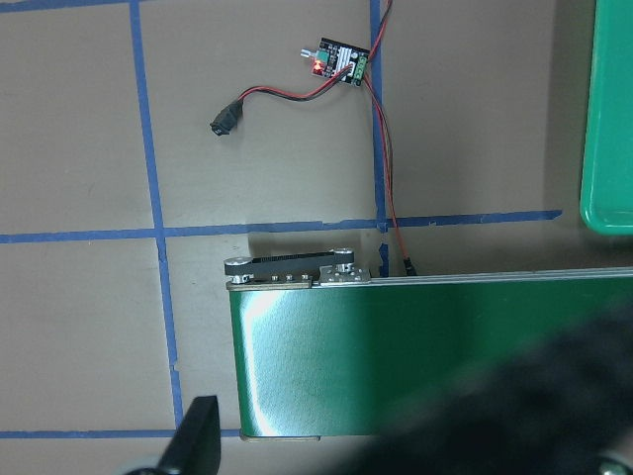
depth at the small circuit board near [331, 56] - 453 millimetres
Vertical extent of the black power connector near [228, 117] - 24 millimetres
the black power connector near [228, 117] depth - 457 millimetres
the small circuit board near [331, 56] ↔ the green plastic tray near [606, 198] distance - 313 millimetres
